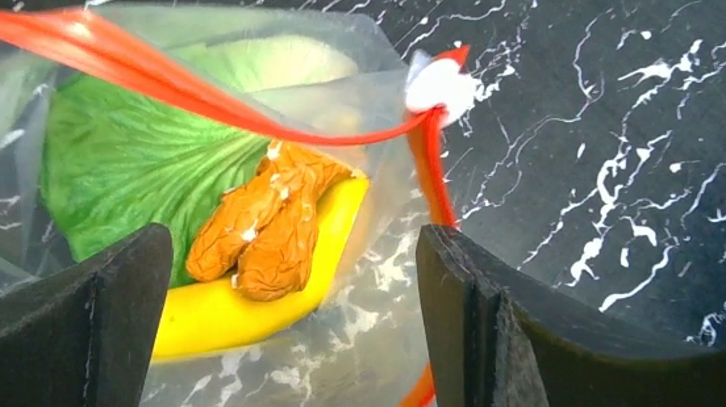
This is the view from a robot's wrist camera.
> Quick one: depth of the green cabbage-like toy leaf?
~27.6 centimeters.
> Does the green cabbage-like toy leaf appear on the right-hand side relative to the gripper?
Nope.
